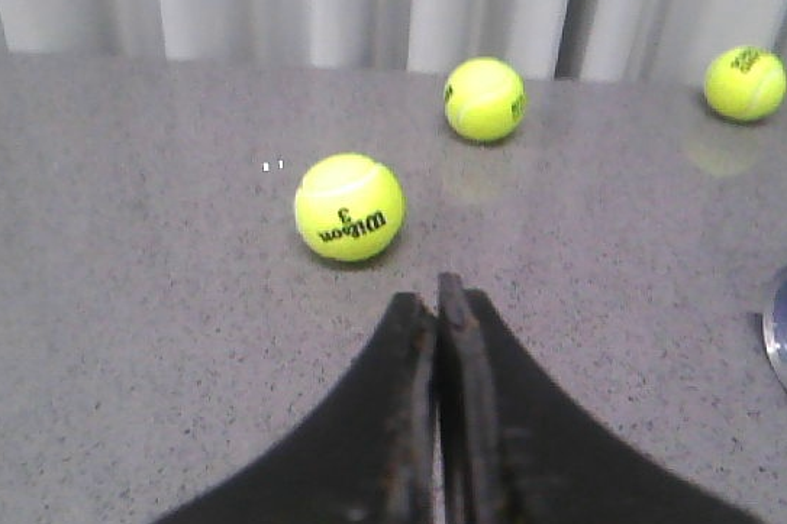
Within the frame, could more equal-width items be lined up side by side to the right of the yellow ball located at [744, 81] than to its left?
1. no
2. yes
1
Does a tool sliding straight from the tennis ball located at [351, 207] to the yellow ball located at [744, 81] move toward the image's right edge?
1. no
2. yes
2
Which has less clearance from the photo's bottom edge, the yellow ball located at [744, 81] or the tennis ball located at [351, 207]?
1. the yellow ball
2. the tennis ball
2
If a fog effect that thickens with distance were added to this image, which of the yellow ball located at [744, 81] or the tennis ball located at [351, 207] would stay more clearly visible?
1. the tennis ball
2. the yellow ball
1
